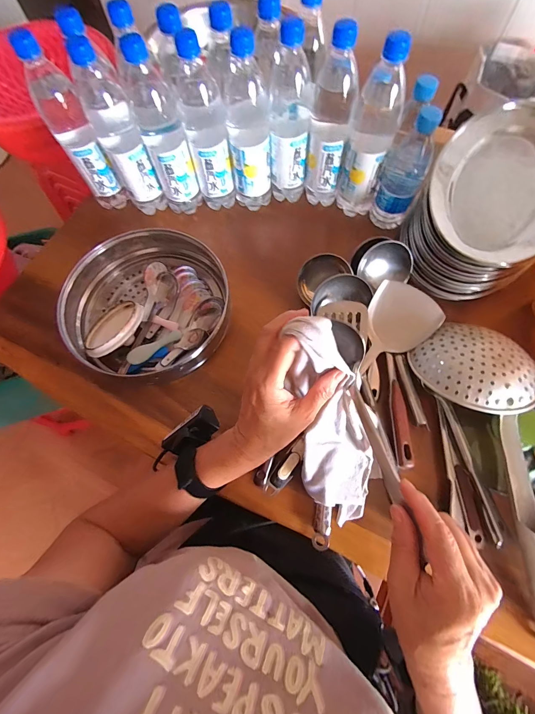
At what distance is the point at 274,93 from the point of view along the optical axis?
446mm

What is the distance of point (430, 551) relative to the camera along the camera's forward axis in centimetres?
21.7

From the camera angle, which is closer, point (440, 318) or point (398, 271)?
point (440, 318)

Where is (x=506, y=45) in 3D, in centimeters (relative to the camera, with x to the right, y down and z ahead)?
(58.4, -75.9, 75.3)

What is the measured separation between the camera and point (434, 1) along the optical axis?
0.820 meters

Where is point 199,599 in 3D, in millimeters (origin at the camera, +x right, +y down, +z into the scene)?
(-51, 183, 232)

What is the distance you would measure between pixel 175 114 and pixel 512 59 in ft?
2.897

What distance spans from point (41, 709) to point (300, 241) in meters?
0.683

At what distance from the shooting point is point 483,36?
0.818m

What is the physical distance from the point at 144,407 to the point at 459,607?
0.413m

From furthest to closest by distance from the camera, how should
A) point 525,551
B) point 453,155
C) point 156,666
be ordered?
1. point 453,155
2. point 525,551
3. point 156,666

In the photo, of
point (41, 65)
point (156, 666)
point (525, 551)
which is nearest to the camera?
point (156, 666)

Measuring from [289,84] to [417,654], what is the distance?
647 millimetres

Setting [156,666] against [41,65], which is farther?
[41,65]

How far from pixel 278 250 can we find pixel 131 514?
54.5cm

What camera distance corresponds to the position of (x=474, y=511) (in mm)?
387

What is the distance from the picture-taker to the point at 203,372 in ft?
1.586

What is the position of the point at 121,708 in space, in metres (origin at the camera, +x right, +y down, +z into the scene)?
(-0.078, 0.187, 0.163)

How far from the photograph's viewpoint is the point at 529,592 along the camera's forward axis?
0.352 m

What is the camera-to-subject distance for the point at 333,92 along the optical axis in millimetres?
434

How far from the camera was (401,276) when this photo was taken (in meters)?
0.489

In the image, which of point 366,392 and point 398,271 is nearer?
point 366,392

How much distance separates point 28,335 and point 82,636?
51.3 centimetres
